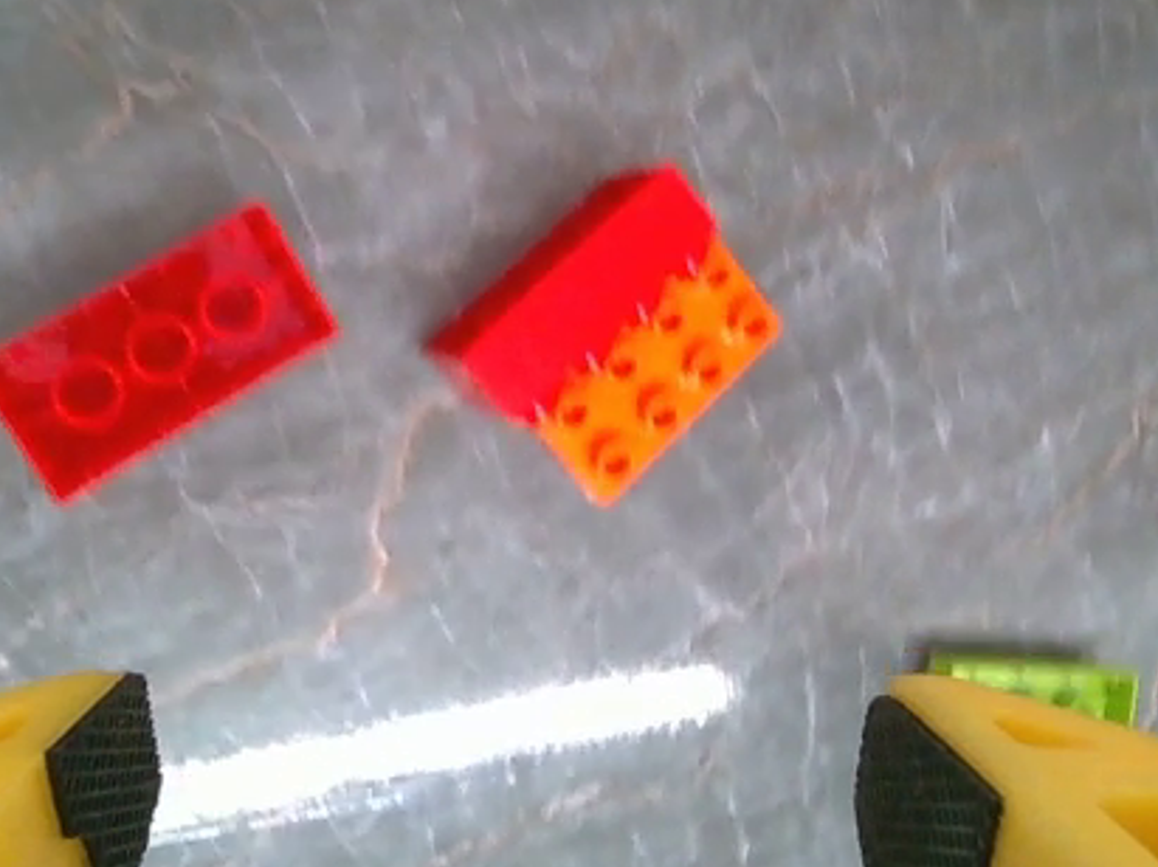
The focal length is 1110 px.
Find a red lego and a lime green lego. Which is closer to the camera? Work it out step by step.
Red lego: at (164, 344), depth ≈ 21.8 cm
Lime green lego: at (1055, 679), depth ≈ 29.9 cm
Compare the depths: 21.8 < 29.9
Closer: red lego
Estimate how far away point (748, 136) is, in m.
0.279
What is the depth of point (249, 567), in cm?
24.3
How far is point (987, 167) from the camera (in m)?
0.302
